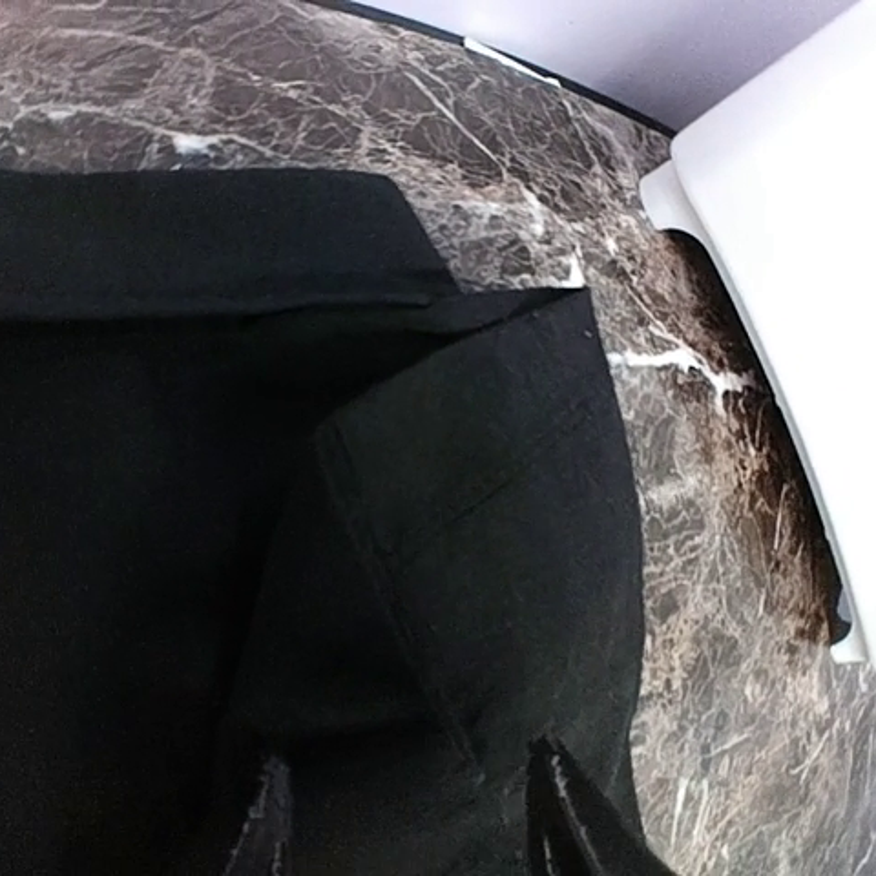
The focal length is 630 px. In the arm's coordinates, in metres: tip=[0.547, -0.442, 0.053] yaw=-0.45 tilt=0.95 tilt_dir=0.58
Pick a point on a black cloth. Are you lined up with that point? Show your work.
Black cloth: pixel (468, 495)
Spot straight below the gripper: (382, 765)
Gap right in the picture: about 0.011 m
Gap up in the picture: about 0.049 m
Picture right, in the arm's axes = (cos(yaw), sin(yaw)) = (cos(-0.45), sin(-0.45)) = (0.900, -0.435)
Picture up, in the arm's axes = (-sin(yaw), cos(yaw)) = (0.435, 0.900)
Move = gap right * picture right + gap up * picture up = 0.011 * (0.900, -0.435) + 0.049 * (0.435, 0.900) = (0.031, 0.039) m
Target = tip + move = (0.547, -0.442) + (0.031, 0.039) = (0.578, -0.403) m
Length of the move = sqrt(0.031^2 + 0.039^2) = 0.050 m
Lined up (within 0.02 m)? 0.050 >= 0.02, so no
